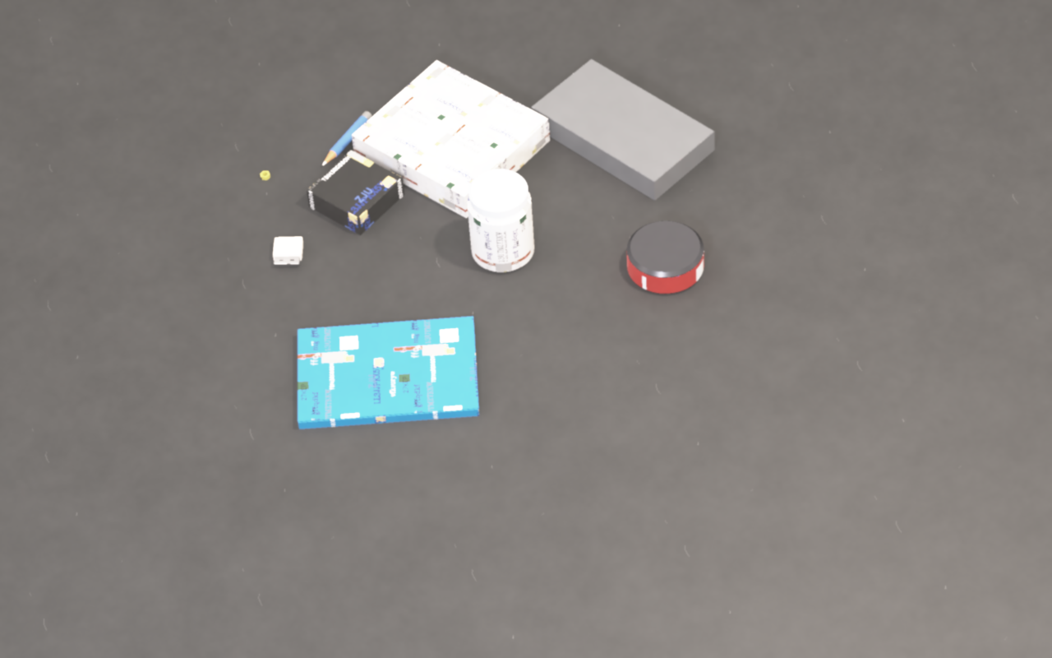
Quick one: depth of the marker at (347, 137)?
(A) 0.89 m
(B) 1.69 m
(C) 3.23 m
Answer:
C
How far does the can at (665, 257) lie from the point of view of this shot?
(A) 1.86 m
(B) 3.05 m
(C) 5.00 m
(D) 1.13 m
Answer:
B
Work out how far the book at (387, 373) is from the camera's viewpoint.
(A) 0.78 m
(B) 5.85 m
(C) 2.99 m
(D) 1.52 m
Answer:
C
Roughly how far is the book at (387, 373) from pixel (730, 463) in the actual scene?
(A) 1.28 m
(B) 0.70 m
(C) 0.38 m
Answer:
C
